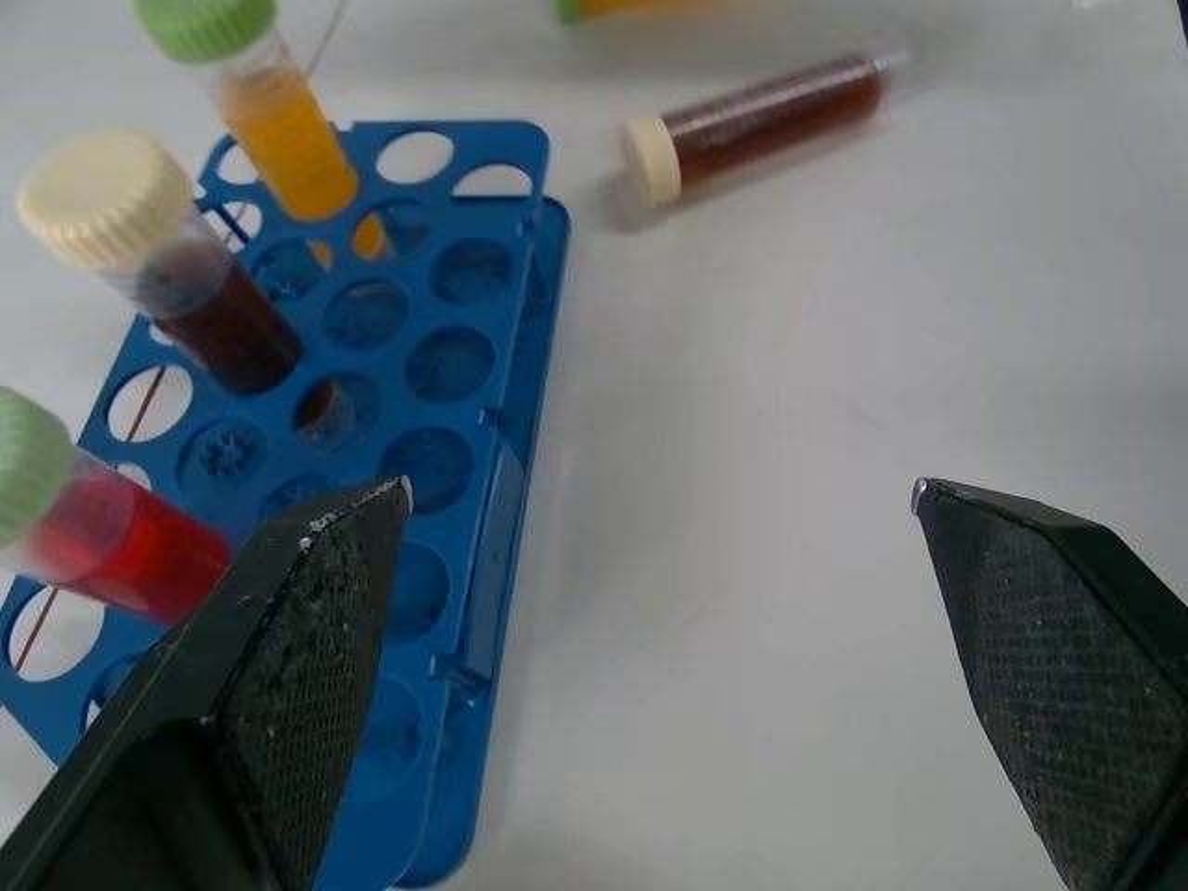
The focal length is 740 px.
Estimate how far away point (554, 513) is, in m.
0.240
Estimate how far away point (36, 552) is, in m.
0.142
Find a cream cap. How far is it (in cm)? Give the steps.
Position in the image: (108, 195)
Edge pixels: (55, 250), (160, 145)
Apparent span = √((160 - 55)² + (250 - 145)²) = 148 px
True span ≈ 3.2 cm
Distance = focal length · true span / apparent span = 740 · 3.2 / 148 = 16.0 cm
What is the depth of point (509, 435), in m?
0.247
